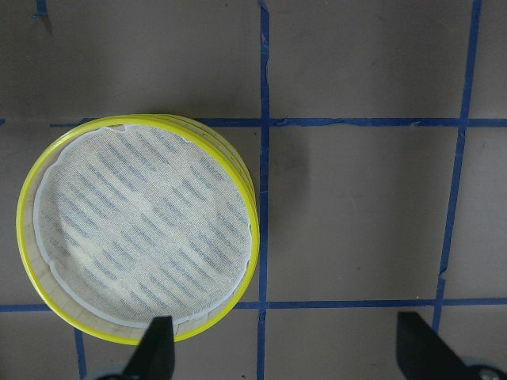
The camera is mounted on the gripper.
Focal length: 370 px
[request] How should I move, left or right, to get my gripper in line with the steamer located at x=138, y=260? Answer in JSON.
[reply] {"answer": "left"}
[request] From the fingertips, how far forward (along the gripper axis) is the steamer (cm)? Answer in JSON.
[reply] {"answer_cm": 21.0}
